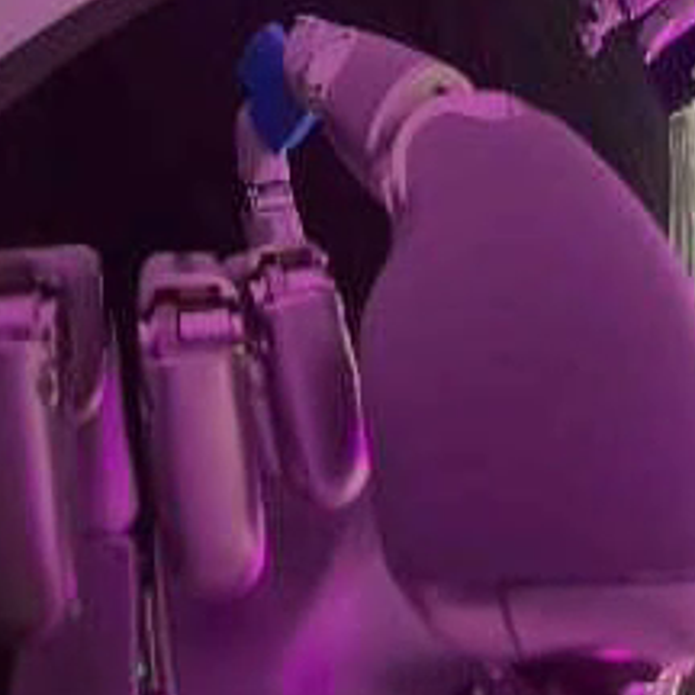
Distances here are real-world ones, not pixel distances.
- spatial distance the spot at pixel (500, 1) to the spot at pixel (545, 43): 24.7 cm.
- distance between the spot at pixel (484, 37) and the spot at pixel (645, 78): 163.2 cm.
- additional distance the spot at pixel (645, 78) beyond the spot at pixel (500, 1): 77.9 cm.
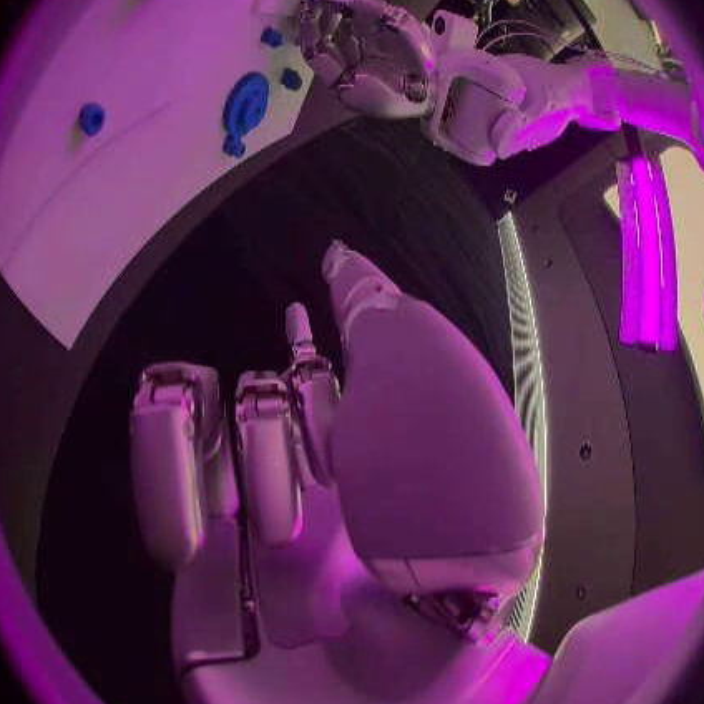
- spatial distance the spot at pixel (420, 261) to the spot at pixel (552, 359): 112.8 cm.
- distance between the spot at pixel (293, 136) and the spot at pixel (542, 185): 287.9 cm.
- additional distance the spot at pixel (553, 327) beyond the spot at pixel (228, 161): 103.7 cm.
